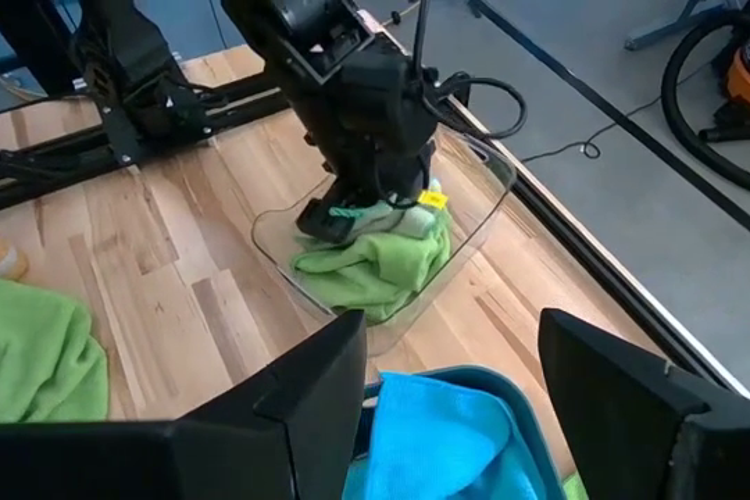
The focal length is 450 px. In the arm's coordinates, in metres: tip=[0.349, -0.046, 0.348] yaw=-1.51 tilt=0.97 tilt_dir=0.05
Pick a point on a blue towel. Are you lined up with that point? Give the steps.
Blue towel: at (446, 450)
Where the gripper would land if lowered vertically: (427, 478)
Gap right in the image ≈ 0.014 m
Gap up in the image ≈ 0.020 m
Image right, in the arm's axes = (cos(yaw), sin(yaw)) = (cos(-1.51), sin(-1.51)) = (0.061, -0.998)
Image up, in the arm's axes = (-sin(yaw), cos(yaw)) = (0.998, 0.061)
Move = gap right × image right + gap up × image up = 0.014 × (0.061, -0.998) + 0.020 × (0.998, 0.061) = (0.021, -0.013) m
Goal = tip + move = (0.349, -0.046) + (0.021, -0.013) = (0.370, -0.059) m
Length of the move = √(0.021² + (-0.013)²) = 0.025 m
Lined up (within 0.02 m)? 0.025 ≥ 0.02, so no
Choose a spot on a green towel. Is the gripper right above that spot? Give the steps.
Green towel: at (367, 277)
Where the gripper would land if lowered vertically: (427, 478)
Gap right in the image ≈ -0.057 m
Gap up in the image ≈ 0.194 m
Image right, in the arm's axes = (cos(yaw), sin(yaw)) = (cos(-1.51), sin(-1.51)) = (0.061, -0.998)
Image up, in the arm's axes = (-sin(yaw), cos(yaw)) = (0.998, 0.061)
Move = gap right × image right + gap up × image up = -0.057 × (0.061, -0.998) + 0.194 × (0.998, 0.061) = (0.190, 0.069) m
Goal = tip + move = (0.349, -0.046) + (0.190, 0.069) = (0.539, 0.023) m
Length of the move = √(0.190² + 0.069²) = 0.202 m
Lined up (within 0.02 m)? 0.202 ≥ 0.02, so no
